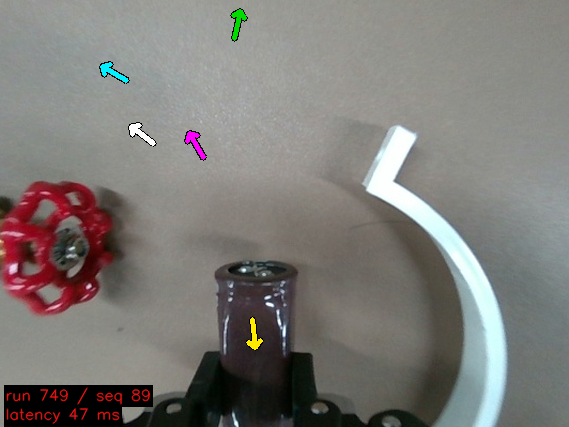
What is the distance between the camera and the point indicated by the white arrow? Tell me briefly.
Maybe 176 mm.
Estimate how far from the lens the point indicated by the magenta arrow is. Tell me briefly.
175 mm, roughly.
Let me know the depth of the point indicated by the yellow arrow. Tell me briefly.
Close to 138 mm.
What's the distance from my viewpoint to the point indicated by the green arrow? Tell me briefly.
The depth is 168 mm.
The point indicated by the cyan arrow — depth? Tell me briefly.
Estimated at 174 mm.
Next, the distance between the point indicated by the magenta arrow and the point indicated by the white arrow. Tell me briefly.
The distance is about 25 mm.
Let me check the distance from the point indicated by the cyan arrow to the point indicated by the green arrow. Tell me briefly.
The distance is about 62 mm.
